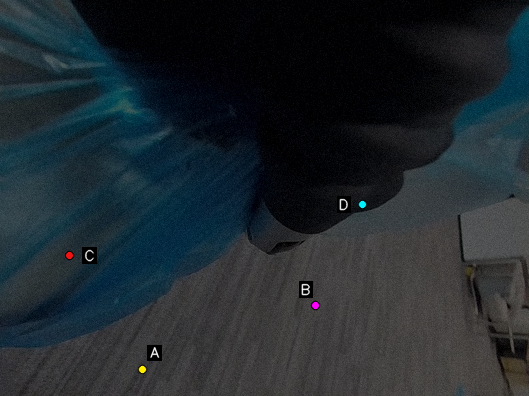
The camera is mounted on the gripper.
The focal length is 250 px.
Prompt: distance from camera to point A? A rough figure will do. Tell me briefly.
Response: Approximately 56 cm.

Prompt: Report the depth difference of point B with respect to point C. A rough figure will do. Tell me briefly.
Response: Estimated 89 cm.

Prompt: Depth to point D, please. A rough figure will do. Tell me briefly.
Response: The depth is 9 cm.

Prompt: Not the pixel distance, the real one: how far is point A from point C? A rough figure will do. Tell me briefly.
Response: It's about 62 cm.

